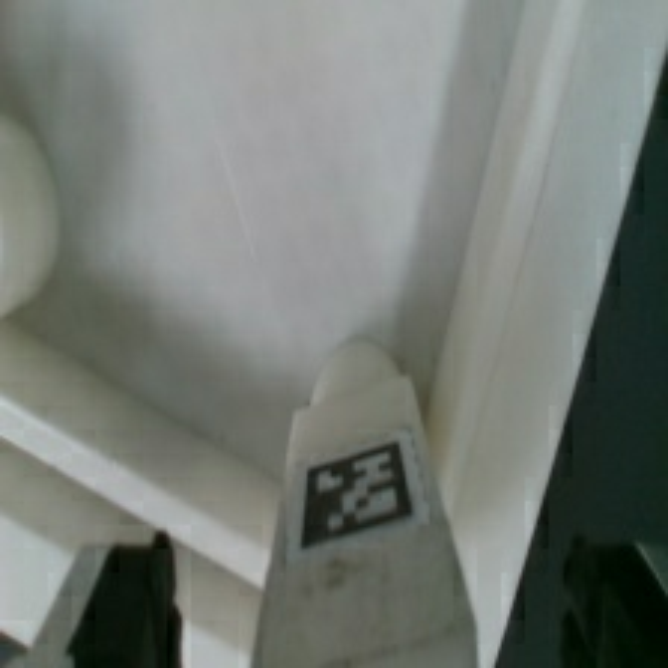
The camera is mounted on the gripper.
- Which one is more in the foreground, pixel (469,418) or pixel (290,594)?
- Pixel (290,594).
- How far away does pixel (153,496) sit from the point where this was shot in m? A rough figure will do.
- 0.13 m.
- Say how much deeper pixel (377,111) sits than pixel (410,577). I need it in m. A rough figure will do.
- 0.07 m.
